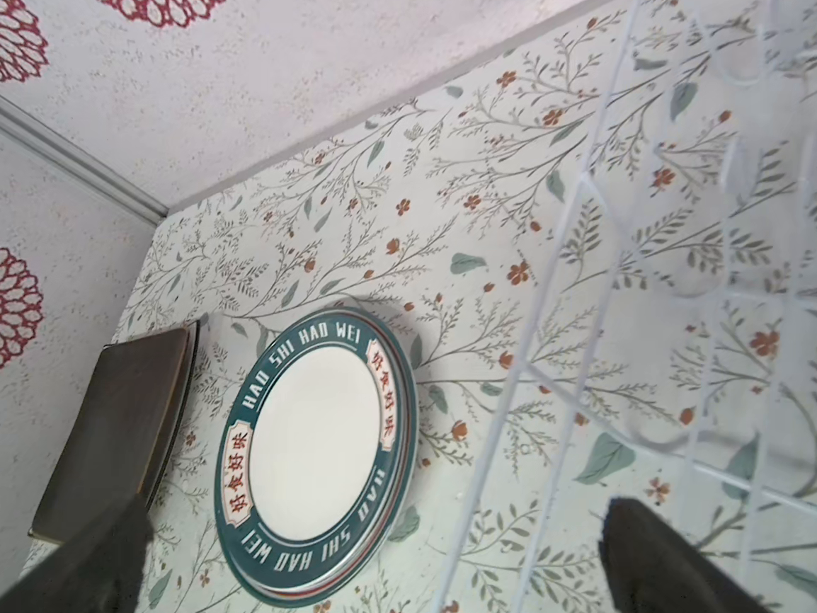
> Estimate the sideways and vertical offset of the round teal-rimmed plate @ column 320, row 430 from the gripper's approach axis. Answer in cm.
4.4 cm to the left, 20.1 cm down
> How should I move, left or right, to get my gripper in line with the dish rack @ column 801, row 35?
right
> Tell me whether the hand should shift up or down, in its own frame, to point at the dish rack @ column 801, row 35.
up
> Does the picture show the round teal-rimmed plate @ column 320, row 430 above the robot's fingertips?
yes
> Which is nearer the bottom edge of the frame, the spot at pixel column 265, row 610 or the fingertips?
the spot at pixel column 265, row 610
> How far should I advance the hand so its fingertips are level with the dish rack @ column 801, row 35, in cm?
26.0 cm
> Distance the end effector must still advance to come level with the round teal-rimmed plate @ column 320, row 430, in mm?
220 mm
